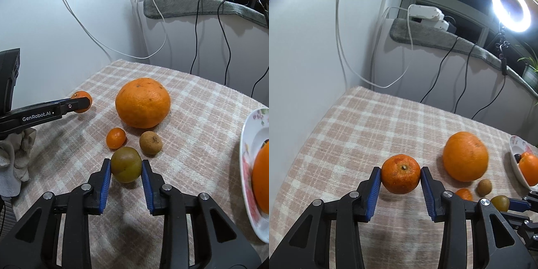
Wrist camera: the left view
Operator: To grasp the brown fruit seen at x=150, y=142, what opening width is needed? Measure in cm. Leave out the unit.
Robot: 2.5
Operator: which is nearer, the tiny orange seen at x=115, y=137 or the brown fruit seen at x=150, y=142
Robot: brown fruit
